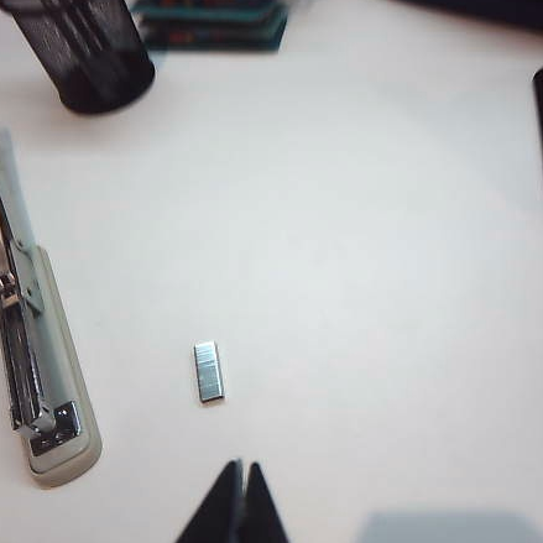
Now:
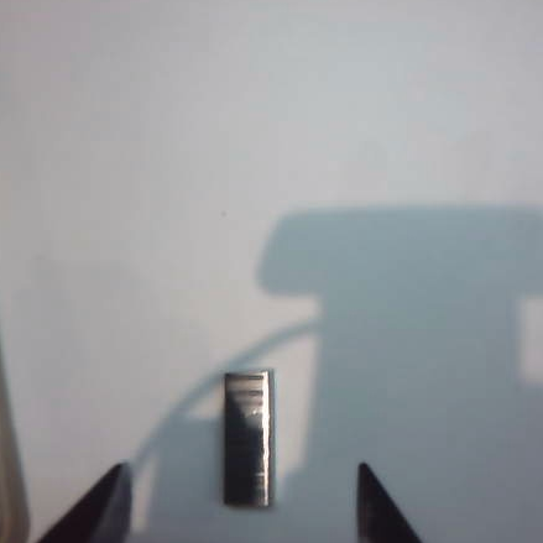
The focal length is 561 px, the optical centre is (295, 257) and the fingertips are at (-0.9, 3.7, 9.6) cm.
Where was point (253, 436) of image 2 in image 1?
[210, 369]
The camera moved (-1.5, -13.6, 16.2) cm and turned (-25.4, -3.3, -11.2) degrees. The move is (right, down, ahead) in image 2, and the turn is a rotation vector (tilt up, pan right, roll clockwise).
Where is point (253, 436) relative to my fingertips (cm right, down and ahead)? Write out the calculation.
Match in image 1: (210, 369)
Lens distortion: small
With the camera's turn undone = (210, 369) rotated by (25.4, 3.3, 11.2) degrees = (246, 102)
Shift in y = 102 - 436 = -334 px
Pixels from centre = 102 - 257 = -155 px
Depth = (focal length * move down - pixels from centre * move ahead) / shift = (561 * (-13.6) - (-155) * 16.2) / (-334) = (-7629.6 - (-2511)) / (-334) = -5118.6 / (-334) = 15.3 cm
Right of the camera = (x - centre x) * depth / focal length = (253 - 295) * 15.3 / 561 = -1.1 cm
Down from the camera = (y - centre y) * depth / focal length = (436 - 257) * 15.3 / 561 = 4.9 cm
From the fingertips = (right, down, depth) - fingertips = (-1.1, 4.9, 15.3) - (-0.9, 3.7, 9.6) = (-0.2, 1.2, 5.7) cm
Between the fingers? no
